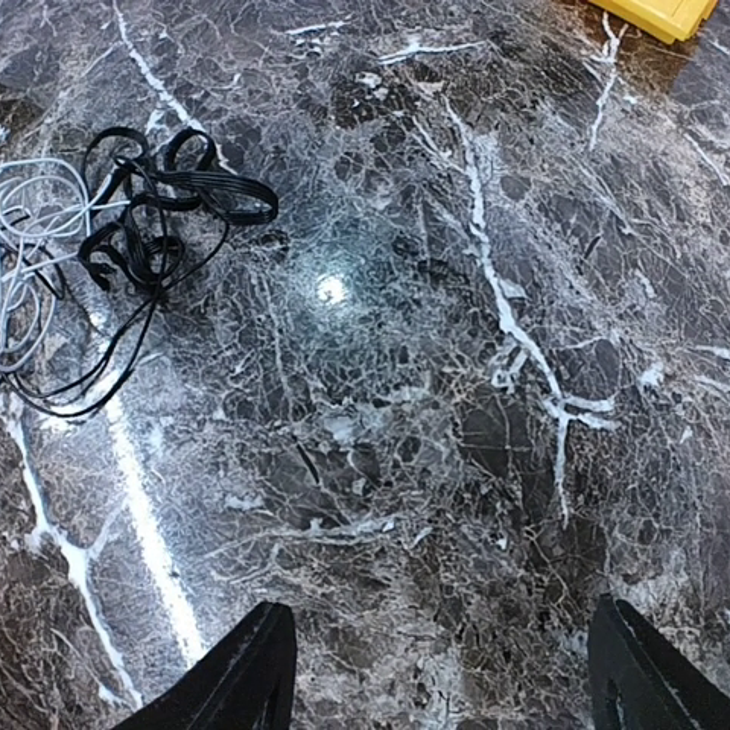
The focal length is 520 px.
In the gripper's frame, the yellow bin located at (672, 22) sits relative to its pointing line, up or down, at 17.8 cm up.
In the gripper's forward direction, the gap from the tips to the yellow bin located at (672, 22) measures 28.5 cm.
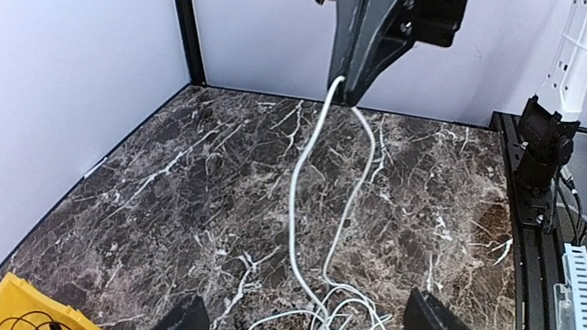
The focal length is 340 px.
In the gripper's frame, the yellow bin located at (21, 294) sits relative to its pointing line, up or down, at 20.7 cm down.
In the gripper's forward direction, the gap from the tips to the yellow bin located at (21, 294) measures 11.6 cm.
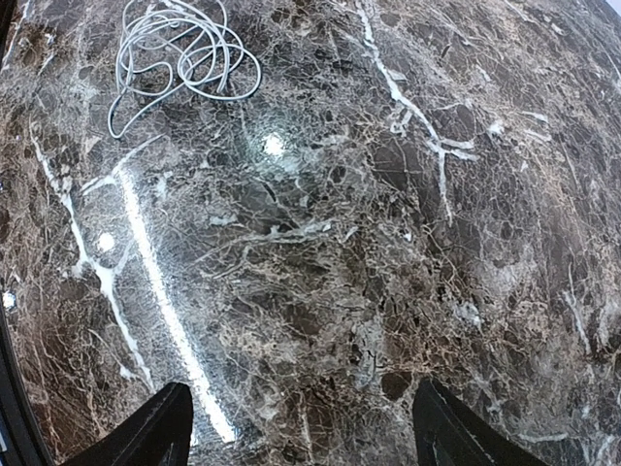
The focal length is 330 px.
In the gripper's frame, the white coil located at (176, 28) sits relative to its pointing line, up or down, at 14.3 cm up.
In the gripper's forward direction, the gap from the tips to the white coil located at (176, 28) measures 21.4 cm.
